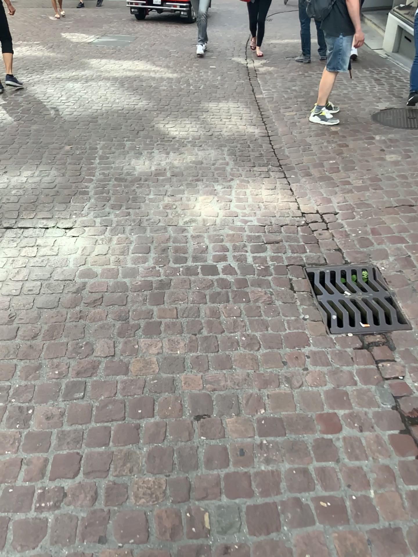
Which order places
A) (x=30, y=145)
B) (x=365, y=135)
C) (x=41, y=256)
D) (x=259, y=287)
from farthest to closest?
(x=365, y=135) > (x=30, y=145) > (x=41, y=256) > (x=259, y=287)

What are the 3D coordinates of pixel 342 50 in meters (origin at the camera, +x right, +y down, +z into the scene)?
(1.13, -1.87, 3.89)

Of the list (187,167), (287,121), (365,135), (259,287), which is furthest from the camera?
(287,121)

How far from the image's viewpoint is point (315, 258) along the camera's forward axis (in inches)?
101

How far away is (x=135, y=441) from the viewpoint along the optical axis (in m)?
1.59

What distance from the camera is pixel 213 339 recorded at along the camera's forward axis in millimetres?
2020

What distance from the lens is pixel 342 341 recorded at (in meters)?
2.04

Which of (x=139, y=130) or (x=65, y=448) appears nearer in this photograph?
(x=65, y=448)

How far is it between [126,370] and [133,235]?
40.8 inches

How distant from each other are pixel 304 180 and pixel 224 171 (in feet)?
1.97

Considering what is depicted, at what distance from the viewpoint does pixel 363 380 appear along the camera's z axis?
1840 millimetres

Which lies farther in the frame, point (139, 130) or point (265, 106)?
point (265, 106)

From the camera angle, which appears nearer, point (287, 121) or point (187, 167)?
point (187, 167)

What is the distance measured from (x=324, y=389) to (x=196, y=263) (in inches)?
39.0

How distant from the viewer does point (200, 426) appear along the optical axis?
1.65m

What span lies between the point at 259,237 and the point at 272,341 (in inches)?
34.1

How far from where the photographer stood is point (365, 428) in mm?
1652

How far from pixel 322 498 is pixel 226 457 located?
1.07ft

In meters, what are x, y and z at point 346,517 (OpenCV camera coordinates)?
(0.42, 0.74, 1.40)

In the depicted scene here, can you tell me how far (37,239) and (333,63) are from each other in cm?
288

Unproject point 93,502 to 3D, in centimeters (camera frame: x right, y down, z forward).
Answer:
(-35, 71, 142)

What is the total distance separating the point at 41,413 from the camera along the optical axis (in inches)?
66.1

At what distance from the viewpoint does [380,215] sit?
2869 millimetres
